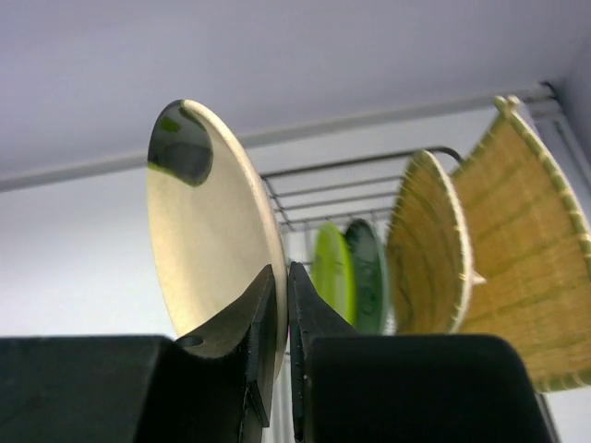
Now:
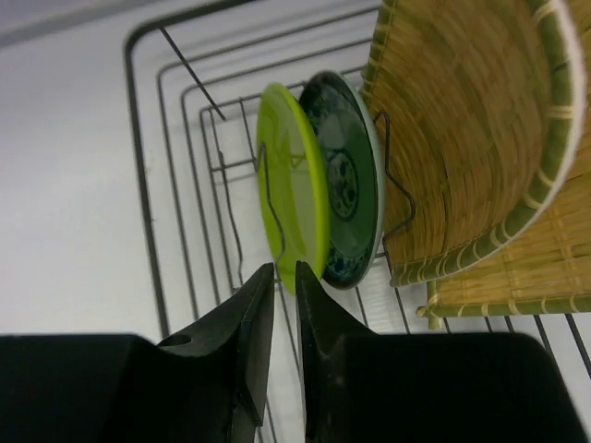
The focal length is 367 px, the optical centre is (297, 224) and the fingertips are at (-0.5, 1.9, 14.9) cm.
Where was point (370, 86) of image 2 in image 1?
[393, 226]
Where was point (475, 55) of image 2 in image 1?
[448, 226]
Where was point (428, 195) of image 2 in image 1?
[424, 305]
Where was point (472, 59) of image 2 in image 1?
[447, 228]
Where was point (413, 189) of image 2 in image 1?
[415, 299]
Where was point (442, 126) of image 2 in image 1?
[434, 261]
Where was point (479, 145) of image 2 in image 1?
[450, 278]
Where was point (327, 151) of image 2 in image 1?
[361, 262]
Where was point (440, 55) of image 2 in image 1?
[432, 220]
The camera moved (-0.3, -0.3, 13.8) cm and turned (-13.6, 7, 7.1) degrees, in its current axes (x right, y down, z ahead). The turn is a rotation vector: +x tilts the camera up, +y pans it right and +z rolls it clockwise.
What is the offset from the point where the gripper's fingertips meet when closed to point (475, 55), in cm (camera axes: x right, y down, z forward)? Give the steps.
Same point in image 1: (448, 226)
Lens distortion: small
Corrected for the turn = (448, 226) rotated by (13.6, -7, -7.1) degrees = (395, 123)
Parallax in x = 395 − 475 = -80 px
Pixels from centre = 395 − 297 = 98 px
Depth = (focal length × move right − pixels from centre × move ahead) / parallax = (367 × (-0.3) − 98 × 13.8) / (-80) = (-110.1 − 1352.4) / (-80) = -1462.5 / (-80) = 18.3 cm
Right of the camera ≈ 9.0 cm
Down from the camera ≈ -8.5 cm
Offset = (right, down, depth) − fingertips = (9.0, -8.5, 18.3) − (-0.5, 1.9, 14.9) = (9.5, -10.4, 3.4) cm
Between the fingers? no
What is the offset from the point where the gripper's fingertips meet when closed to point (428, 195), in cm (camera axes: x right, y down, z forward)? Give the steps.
Same point in image 1: (424, 305)
Lens distortion: small
Corrected for the turn = (424, 305) rotated by (13.6, -7, -7.1) degrees = (377, 203)
Parallax in x = 377 − 428 = -51 px
Pixels from centre = 377 − 297 = 80 px
Depth = (focal length × move right − pixels from centre × move ahead) / parallax = (367 × (-0.3) − 80 × 13.8) / (-51) = (-110.1 − 1104) / (-51) = -1214.1 / (-51) = 23.8 cm
Right of the camera = (x − centre x) × depth / focal length = (428 − 297) × 23.8 / 367 = 8.5 cm
Down from the camera = (y − centre y) × depth / focal length = (195 − 224) × 23.8 / 367 = -1.9 cm
Offset = (right, down, depth) − fingertips = (8.5, -1.9, 23.8) − (-0.5, 1.9, 14.9) = (9.0, -3.8, 8.9) cm
Between the fingers? no
